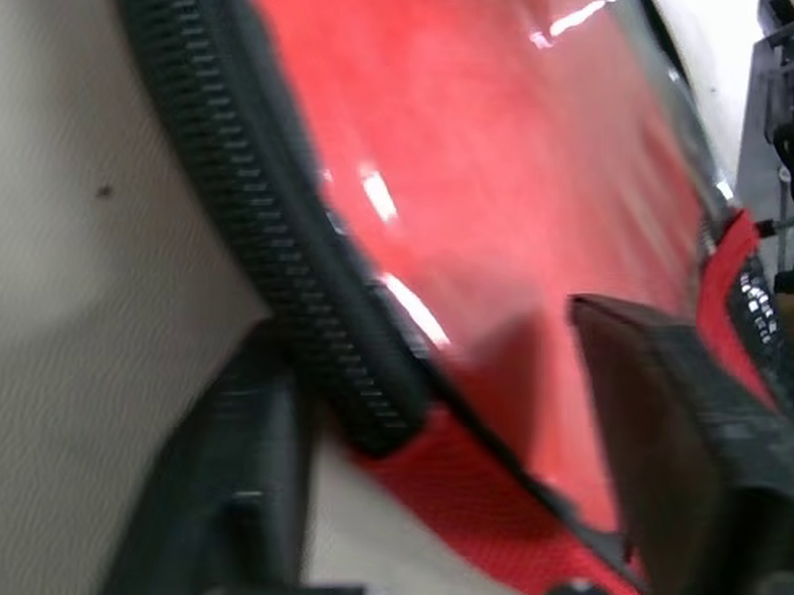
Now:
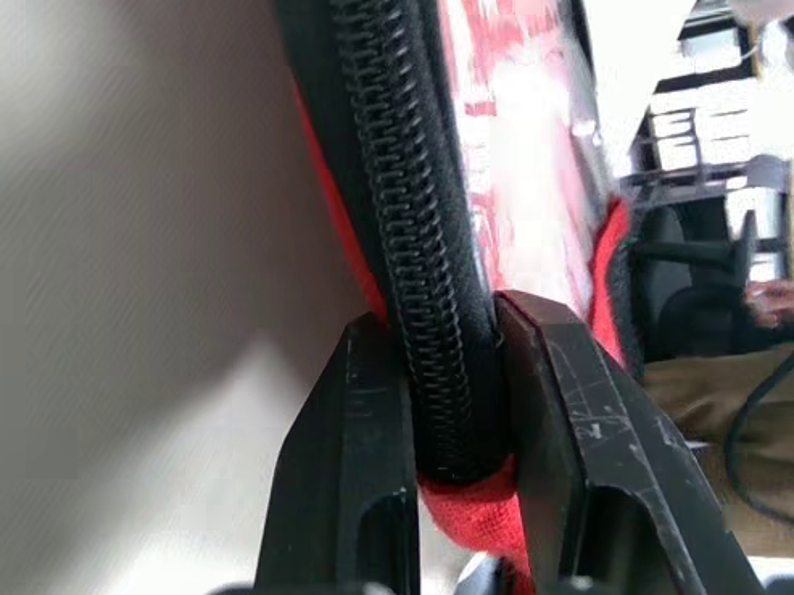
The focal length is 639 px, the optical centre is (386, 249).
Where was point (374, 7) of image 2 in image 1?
moved
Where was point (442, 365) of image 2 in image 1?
moved
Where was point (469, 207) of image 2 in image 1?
moved
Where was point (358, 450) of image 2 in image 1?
on the gripper
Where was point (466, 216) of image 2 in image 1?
moved
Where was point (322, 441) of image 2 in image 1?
on the gripper
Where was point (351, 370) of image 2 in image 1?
on the gripper
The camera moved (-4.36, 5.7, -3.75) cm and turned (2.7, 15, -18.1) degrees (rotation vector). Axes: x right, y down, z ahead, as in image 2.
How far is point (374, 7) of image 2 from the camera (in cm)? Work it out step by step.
Same point in image 1: it moved, so can't triangulate
Depth ≈ 6.2 cm
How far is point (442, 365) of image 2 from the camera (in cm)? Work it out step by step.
Same point in image 1: it moved, so can't triangulate
Depth ≈ 7.4 cm
